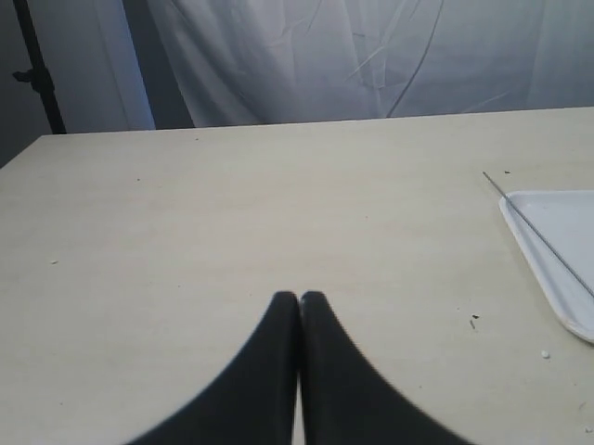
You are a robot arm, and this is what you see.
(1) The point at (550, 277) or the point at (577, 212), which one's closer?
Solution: point at (550, 277)
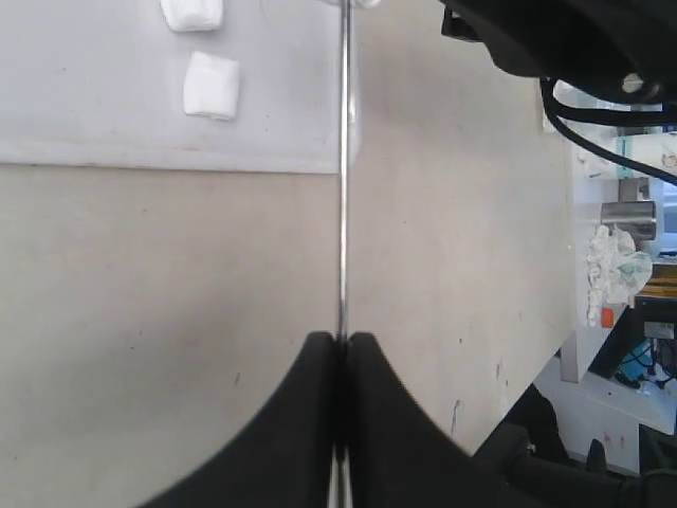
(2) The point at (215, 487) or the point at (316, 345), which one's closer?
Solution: point at (215, 487)
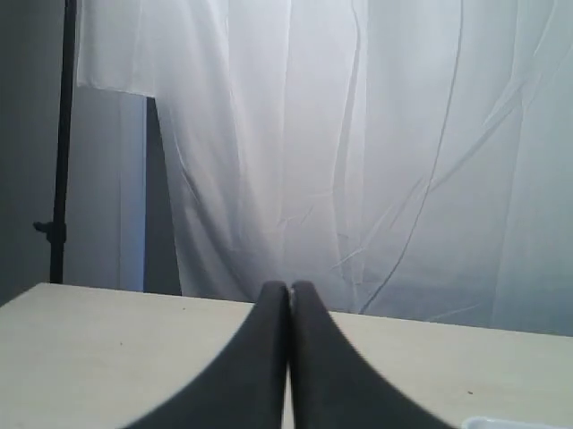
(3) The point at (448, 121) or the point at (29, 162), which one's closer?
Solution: point at (448, 121)
